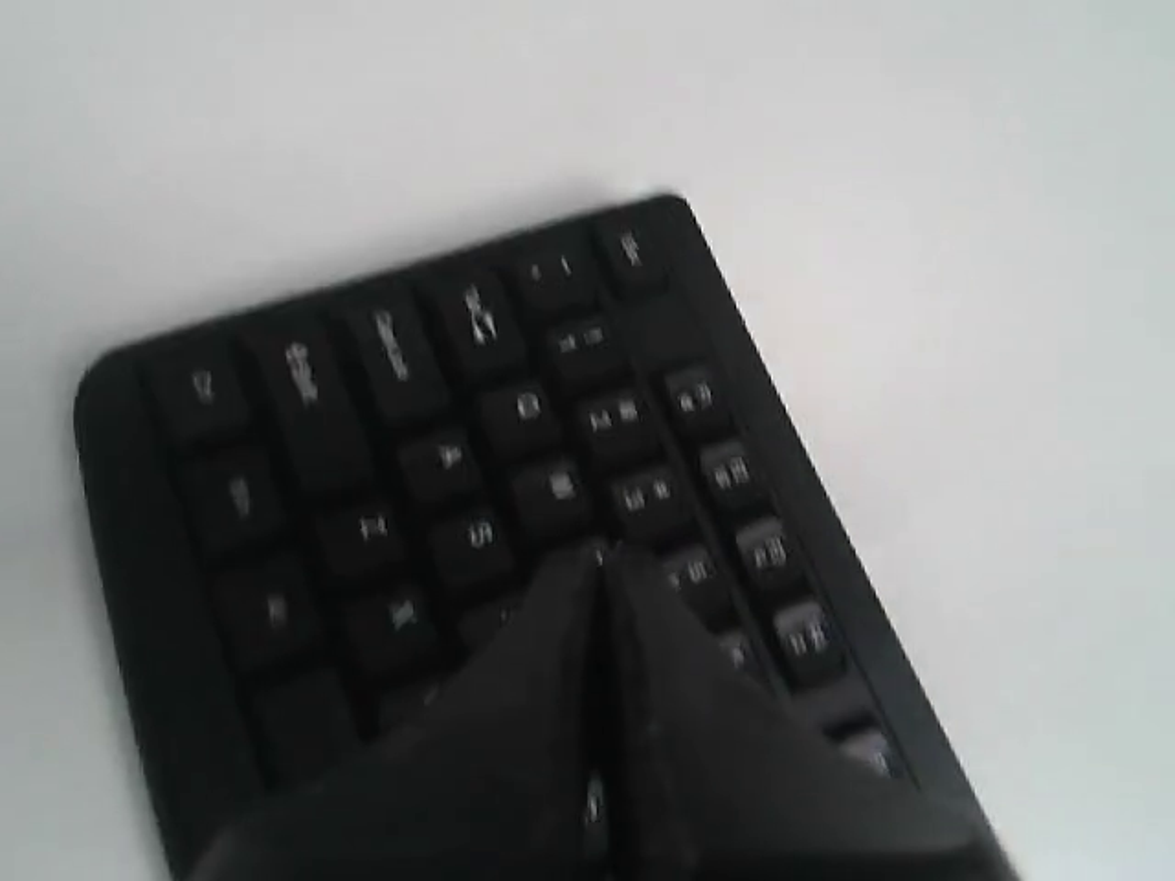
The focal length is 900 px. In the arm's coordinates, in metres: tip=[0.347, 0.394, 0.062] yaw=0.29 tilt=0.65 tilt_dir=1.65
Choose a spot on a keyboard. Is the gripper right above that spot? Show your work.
Keyboard: pixel (333, 476)
Going straight down, the gripper lands at: (525, 656)
Gap right in the image ≈ -0.041 m
Gap up in the image ≈ 0.033 m
Image right, in the arm's axes = (cos(yaw), sin(yaw)) = (cos(0.29), sin(0.29)) = (0.958, 0.286)
Image up, in the arm's axes = (-sin(yaw), cos(yaw)) = (-0.286, 0.958)
Move = gap right × image right + gap up × image up = -0.041 × (0.958, 0.286) + 0.033 × (-0.286, 0.958) = (-0.049, 0.020) m
New position = tip + move = (0.347, 0.394) + (-0.049, 0.020) = (0.298, 0.414) m
Length of the move = √((-0.049)² + 0.020²) = 0.053 m
Lined up (within 0.02 m)? 0.053 ≥ 0.02, so no
